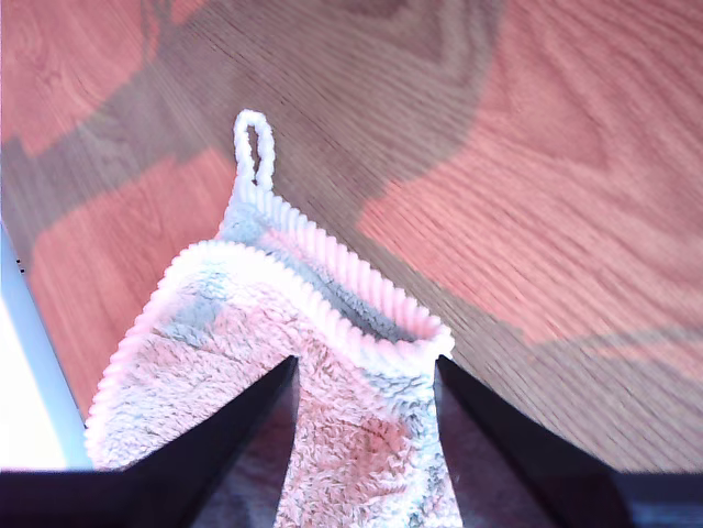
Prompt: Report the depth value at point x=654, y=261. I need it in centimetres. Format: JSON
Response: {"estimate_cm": 14.5}

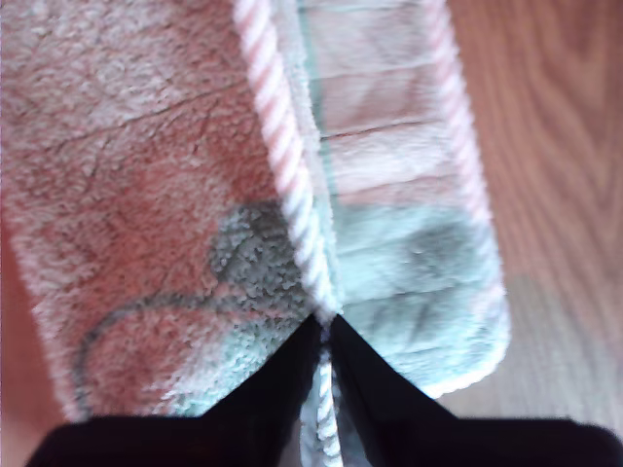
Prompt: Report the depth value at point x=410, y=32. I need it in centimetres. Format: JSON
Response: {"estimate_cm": 15.0}

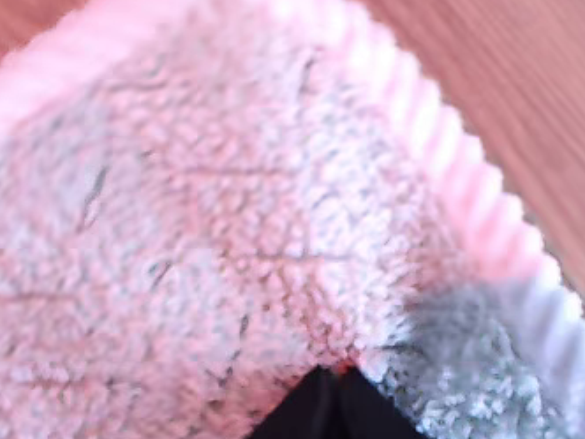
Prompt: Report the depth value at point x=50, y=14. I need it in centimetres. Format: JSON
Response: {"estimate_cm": 15.2}

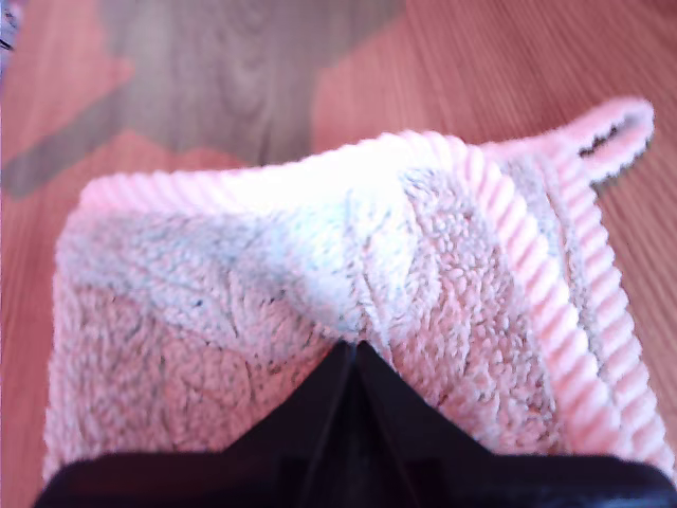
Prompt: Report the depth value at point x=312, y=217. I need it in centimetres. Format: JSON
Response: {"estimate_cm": 13.0}

